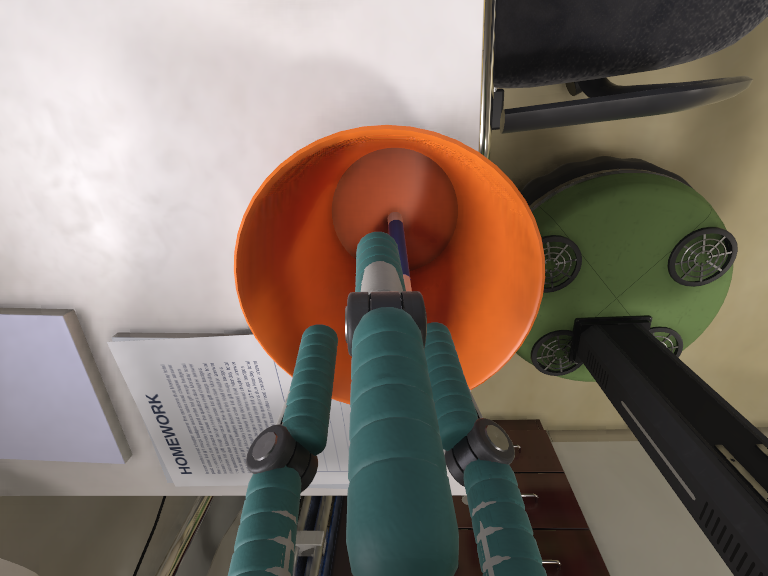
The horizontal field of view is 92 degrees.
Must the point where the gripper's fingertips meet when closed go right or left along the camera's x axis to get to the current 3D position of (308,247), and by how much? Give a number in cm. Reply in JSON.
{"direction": "left", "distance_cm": 5.1}

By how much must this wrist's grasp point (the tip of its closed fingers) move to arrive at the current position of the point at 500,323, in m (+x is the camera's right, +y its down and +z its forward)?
(0.065, 0.005, 0.072)

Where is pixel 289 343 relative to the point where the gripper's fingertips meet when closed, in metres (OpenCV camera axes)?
(-0.050, 0.016, 0.077)

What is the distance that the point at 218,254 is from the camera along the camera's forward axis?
13.17 inches

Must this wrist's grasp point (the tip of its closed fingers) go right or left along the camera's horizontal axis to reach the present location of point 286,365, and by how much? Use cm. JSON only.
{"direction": "left", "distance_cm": 4.9}

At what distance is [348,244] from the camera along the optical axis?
0.32 m

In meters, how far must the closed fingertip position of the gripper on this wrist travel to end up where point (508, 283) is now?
0.10

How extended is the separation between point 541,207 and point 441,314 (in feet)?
2.29

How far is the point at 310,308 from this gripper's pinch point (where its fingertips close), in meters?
0.12

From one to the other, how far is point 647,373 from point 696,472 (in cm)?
20.7

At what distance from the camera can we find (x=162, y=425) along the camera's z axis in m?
0.41

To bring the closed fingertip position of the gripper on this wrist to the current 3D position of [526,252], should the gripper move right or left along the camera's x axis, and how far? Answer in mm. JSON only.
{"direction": "right", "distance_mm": 69}

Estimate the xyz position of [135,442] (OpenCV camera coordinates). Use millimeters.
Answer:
(-295, 183, 443)

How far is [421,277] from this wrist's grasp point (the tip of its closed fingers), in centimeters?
18.6

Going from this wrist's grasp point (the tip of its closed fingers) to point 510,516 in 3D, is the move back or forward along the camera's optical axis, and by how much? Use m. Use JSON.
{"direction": "back", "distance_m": 0.042}

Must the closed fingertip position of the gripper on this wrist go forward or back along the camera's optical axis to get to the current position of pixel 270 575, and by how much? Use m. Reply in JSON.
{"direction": "back", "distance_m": 0.052}

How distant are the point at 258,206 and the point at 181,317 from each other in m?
0.26

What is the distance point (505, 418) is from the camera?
4.430 ft

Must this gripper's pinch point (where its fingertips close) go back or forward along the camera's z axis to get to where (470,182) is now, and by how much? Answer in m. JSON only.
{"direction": "forward", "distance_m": 0.091}

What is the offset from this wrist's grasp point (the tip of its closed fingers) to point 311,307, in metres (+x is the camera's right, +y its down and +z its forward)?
(-0.045, -0.002, 0.110)
